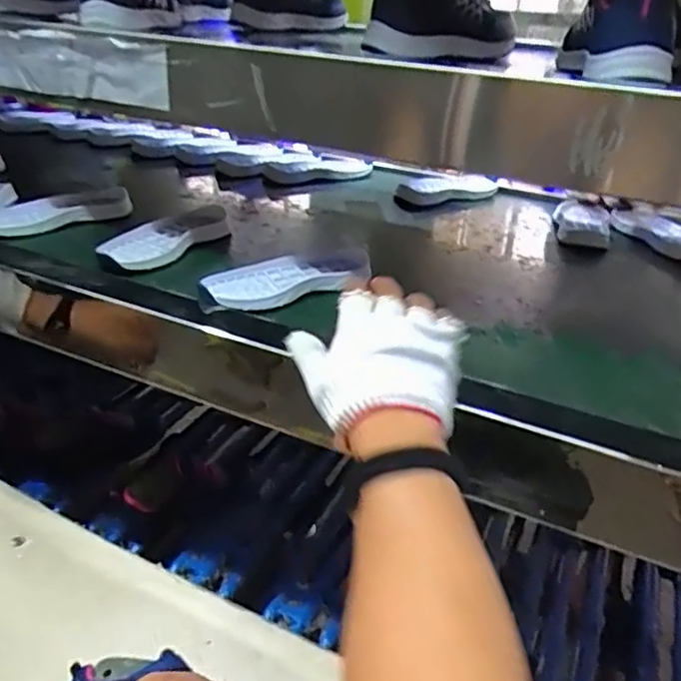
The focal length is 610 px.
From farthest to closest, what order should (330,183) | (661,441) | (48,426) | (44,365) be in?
(44,365), (330,183), (48,426), (661,441)

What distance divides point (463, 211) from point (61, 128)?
0.851 metres

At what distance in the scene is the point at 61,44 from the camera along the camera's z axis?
25.51 inches

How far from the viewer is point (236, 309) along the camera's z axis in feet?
2.001

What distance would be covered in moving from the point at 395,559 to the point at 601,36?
0.451 m

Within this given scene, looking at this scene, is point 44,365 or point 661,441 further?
point 44,365

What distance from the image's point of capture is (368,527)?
34.8 cm

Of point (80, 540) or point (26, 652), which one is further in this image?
point (80, 540)

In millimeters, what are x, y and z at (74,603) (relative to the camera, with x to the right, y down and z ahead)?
(-290, 286, 659)

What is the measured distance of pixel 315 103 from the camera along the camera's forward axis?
1.944ft

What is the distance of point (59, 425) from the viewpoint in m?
0.913

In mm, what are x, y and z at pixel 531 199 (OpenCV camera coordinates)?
(319, -236, 1012)

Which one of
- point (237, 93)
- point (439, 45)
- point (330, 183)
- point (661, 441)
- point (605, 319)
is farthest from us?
point (330, 183)

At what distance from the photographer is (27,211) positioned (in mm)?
824

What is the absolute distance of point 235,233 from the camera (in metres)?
0.802

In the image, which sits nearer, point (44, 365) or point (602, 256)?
point (602, 256)

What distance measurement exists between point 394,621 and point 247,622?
1.314 ft

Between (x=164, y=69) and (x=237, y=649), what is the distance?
59.3cm

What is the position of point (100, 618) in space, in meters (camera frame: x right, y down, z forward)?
(-0.256, 0.296, 0.645)

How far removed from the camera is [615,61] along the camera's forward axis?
1.571 ft

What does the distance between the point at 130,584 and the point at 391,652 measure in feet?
1.604

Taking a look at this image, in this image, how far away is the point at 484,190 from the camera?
100.3 cm

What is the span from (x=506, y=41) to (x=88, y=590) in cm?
76.3
